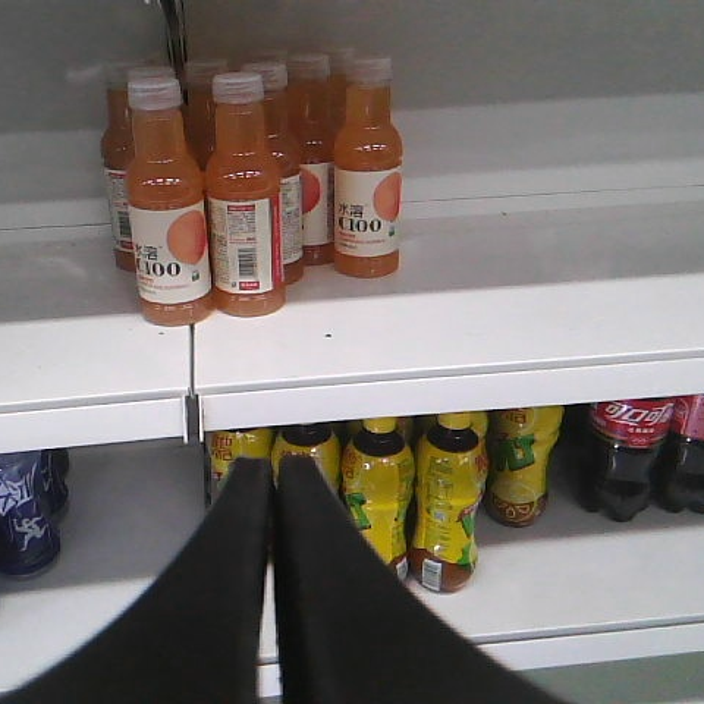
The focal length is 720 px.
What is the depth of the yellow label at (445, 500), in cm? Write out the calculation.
Real size ~ 5.4 cm
Edges: (417, 498), (477, 504)
Size in the image = sqrt((477 - 417)**2 + (504 - 498)**2) = 60 px
Depth = focal length * real size / size in the image = 720 * 5.4 / 60 = 64.8 cm
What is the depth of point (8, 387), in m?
0.541
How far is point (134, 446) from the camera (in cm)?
95.5
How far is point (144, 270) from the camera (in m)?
0.606
